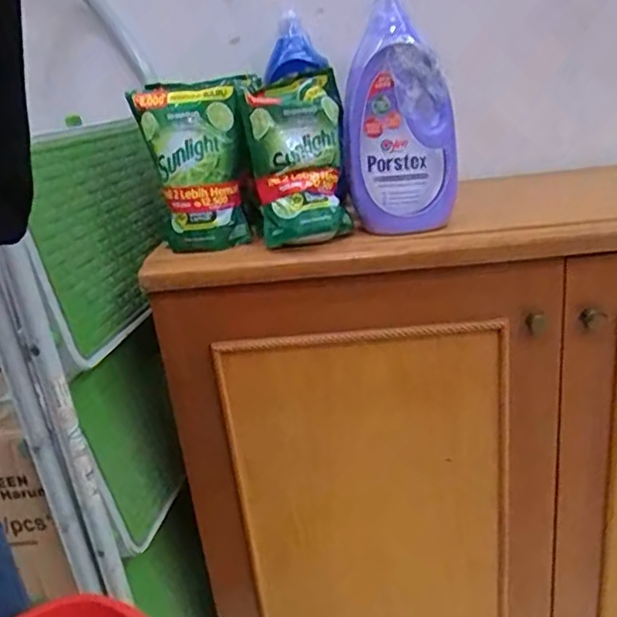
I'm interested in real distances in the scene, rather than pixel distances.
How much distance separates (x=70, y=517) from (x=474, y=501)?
518 mm

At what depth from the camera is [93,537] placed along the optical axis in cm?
72.4

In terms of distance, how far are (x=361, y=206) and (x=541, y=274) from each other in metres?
0.222

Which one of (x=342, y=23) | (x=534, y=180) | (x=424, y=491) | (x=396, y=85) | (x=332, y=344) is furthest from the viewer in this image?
(x=534, y=180)

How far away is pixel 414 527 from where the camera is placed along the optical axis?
0.844m

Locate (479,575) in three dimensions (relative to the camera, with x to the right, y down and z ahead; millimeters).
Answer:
(246, 384, 878)

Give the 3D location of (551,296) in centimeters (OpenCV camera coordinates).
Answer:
(28.5, -1.4, 71.5)

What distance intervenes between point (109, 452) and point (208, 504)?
0.482 ft

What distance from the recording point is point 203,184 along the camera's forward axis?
2.332 ft

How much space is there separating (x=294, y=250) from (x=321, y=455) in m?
0.282

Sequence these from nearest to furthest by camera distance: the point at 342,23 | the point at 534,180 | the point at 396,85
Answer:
the point at 396,85 < the point at 342,23 < the point at 534,180

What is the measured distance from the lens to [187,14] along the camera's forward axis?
3.139 ft

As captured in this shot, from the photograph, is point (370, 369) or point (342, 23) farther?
point (342, 23)

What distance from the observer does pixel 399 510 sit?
2.735 feet

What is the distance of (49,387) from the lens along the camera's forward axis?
0.653m

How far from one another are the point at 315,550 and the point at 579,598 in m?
0.413

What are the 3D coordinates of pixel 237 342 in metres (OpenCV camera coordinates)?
(-0.085, 0.040, 0.738)

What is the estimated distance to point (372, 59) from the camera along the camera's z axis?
0.663 metres

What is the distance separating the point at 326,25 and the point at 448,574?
0.830 metres

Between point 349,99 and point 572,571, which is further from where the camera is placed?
point 572,571

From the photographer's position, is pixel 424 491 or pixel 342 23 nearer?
pixel 424 491

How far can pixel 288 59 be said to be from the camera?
2.754 feet

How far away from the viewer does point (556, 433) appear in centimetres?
80.3
